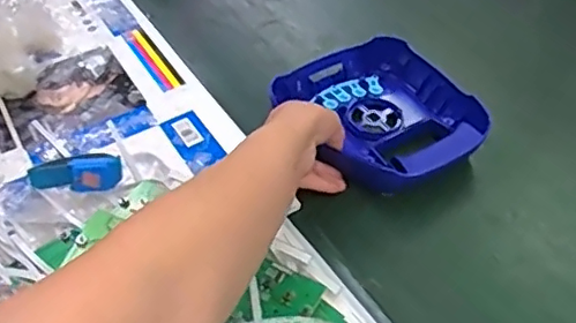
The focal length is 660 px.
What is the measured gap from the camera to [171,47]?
73.6 cm

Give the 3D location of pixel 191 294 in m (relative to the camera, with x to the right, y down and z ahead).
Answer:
(-0.046, 0.062, 0.315)

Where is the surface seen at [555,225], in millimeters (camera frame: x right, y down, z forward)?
(361, 85, 921)

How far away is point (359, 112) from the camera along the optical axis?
644 millimetres

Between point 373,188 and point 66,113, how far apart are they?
0.321 m

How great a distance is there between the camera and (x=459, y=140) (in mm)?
594

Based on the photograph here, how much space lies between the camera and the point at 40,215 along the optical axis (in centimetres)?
57.5

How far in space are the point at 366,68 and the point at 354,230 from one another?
0.192 metres

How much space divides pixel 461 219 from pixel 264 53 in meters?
0.289

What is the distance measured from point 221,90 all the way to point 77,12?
245 mm

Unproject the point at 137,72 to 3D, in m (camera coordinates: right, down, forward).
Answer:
(-0.165, -0.098, 0.707)

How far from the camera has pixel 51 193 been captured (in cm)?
58.0

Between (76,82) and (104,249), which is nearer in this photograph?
(104,249)

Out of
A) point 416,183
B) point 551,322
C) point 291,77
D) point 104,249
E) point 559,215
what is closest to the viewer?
point 104,249

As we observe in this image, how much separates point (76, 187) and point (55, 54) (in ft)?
0.783

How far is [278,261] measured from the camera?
508 mm

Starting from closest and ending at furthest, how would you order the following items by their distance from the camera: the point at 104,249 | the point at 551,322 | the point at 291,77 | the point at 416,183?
the point at 104,249, the point at 551,322, the point at 416,183, the point at 291,77

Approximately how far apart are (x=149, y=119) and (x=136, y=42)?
0.464ft

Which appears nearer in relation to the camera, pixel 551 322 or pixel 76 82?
pixel 551 322

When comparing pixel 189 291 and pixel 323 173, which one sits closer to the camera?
pixel 189 291

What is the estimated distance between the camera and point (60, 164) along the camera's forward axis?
1.873 feet

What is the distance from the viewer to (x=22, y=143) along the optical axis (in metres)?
0.634

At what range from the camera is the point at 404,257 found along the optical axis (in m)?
0.591
